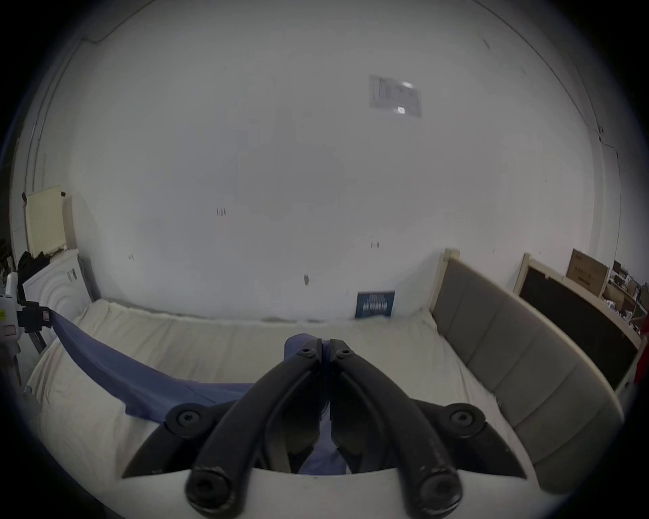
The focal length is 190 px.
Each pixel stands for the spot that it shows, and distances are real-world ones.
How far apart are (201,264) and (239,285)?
191mm

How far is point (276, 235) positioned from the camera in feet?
2.305

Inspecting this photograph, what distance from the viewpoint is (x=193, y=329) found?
0.637 m

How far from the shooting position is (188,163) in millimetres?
571

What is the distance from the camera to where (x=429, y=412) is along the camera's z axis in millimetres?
50

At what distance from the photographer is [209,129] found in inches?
21.12

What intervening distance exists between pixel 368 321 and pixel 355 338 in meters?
0.137

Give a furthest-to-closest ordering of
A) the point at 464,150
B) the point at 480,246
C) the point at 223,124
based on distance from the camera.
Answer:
the point at 480,246 > the point at 464,150 > the point at 223,124

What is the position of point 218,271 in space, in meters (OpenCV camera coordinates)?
(-0.445, 0.049, 0.727)

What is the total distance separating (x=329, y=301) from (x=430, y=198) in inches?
24.01

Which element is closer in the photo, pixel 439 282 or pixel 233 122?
pixel 233 122

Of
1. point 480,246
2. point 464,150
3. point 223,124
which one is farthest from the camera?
point 480,246

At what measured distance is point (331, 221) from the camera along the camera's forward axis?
2.297ft

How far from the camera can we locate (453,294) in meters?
0.631

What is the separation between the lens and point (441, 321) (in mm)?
672

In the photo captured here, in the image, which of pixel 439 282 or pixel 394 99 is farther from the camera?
pixel 439 282

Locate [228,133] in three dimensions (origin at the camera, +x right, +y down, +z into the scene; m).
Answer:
(-0.354, -0.467, 0.554)

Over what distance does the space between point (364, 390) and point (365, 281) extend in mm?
748

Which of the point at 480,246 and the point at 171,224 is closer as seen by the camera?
the point at 171,224

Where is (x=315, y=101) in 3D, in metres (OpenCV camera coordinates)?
(-0.032, -0.573, 0.542)

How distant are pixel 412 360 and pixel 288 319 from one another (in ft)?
1.756

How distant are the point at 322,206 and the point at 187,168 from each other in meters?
0.570

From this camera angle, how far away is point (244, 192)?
2.095 ft
